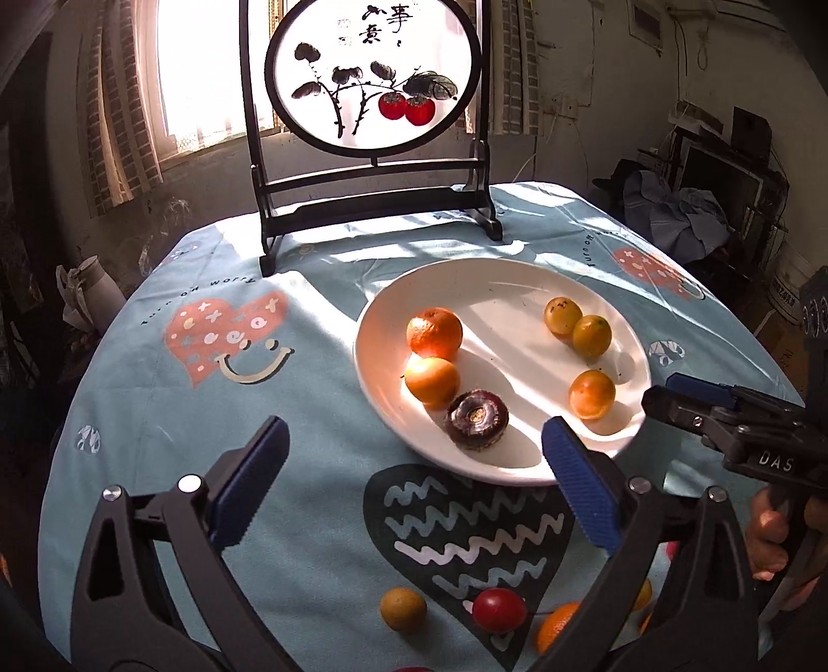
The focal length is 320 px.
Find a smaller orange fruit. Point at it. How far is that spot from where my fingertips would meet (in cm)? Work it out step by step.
Where the fingertips would meet: pixel (413, 411), depth ≈ 13.1 cm
Smaller orange fruit: pixel (432, 381), depth ≈ 21.5 cm
Ahead = object depth - fingertip depth = 21.5 - 13.1 = 8.4 cm
Right of the fingertips ≈ 1.3 cm
Down from the fingertips ≈ 0.2 cm
Distance = sqrt(ahead^2 + right^2 + down^2) = sqrt(8.4^2 + 1.3^2 + 0.2^2) = 8.5 cm
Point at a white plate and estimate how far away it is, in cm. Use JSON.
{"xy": [628, 331], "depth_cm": 25.5}
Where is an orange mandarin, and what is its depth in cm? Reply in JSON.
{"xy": [433, 332], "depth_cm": 24.3}
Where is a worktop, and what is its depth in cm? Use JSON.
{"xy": [321, 289], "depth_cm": 35.6}
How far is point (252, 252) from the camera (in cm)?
45.2
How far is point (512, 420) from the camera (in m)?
0.222
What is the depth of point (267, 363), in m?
0.274
